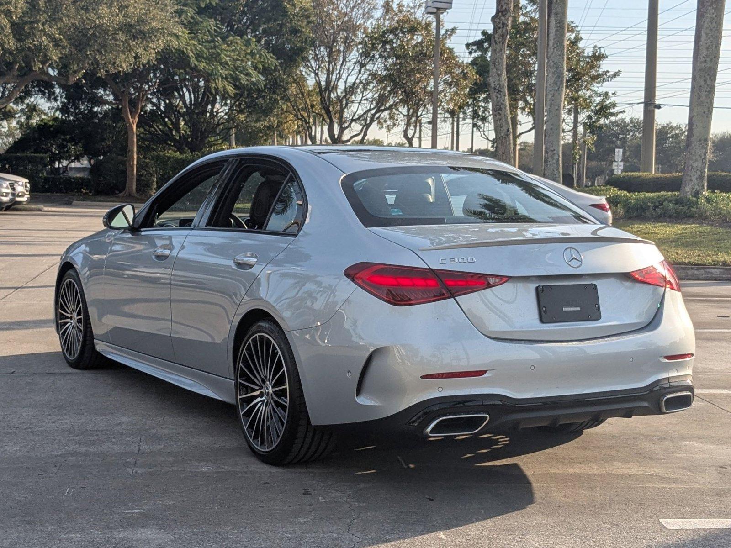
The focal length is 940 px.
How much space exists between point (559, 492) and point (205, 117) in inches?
1705

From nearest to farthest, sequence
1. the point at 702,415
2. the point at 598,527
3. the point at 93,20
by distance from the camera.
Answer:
the point at 598,527 < the point at 702,415 < the point at 93,20

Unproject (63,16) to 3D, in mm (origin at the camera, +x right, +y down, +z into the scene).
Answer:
(-9043, -7715, 28234)

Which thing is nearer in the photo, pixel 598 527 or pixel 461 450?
pixel 598 527

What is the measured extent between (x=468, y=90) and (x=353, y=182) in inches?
1849

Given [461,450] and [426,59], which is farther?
[426,59]

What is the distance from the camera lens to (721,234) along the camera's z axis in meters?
18.5

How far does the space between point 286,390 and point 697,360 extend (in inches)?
173

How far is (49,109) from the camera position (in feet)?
146

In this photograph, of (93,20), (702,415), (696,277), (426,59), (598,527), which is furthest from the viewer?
(426,59)

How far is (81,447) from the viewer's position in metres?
5.07

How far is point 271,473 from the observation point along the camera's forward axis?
4656 millimetres

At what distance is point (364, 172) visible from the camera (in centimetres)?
492

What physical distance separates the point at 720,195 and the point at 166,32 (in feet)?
62.2

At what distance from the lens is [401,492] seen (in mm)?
4422

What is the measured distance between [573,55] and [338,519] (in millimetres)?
45529

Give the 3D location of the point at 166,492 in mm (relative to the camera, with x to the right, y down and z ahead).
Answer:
(-921, 1009, 4359)

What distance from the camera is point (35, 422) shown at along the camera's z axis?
18.3 feet

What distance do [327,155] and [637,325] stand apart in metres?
1.90

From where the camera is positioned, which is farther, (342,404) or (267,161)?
(267,161)

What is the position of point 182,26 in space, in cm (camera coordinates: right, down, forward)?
(-726, -984, 3747)

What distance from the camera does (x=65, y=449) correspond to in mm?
5027

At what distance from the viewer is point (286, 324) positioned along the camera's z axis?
177 inches
